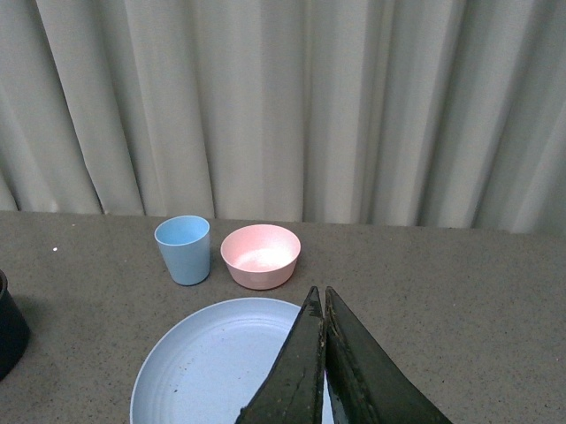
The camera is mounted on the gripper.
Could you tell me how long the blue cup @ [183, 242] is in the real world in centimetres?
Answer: Roughly 10 cm.
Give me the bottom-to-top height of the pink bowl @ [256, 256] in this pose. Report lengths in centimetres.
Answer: Roughly 5 cm.
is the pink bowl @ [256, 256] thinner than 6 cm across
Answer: No.
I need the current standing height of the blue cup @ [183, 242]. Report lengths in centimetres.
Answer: Roughly 8 cm.
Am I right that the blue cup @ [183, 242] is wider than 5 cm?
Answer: Yes.
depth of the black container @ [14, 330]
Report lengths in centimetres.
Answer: Roughly 41 cm.
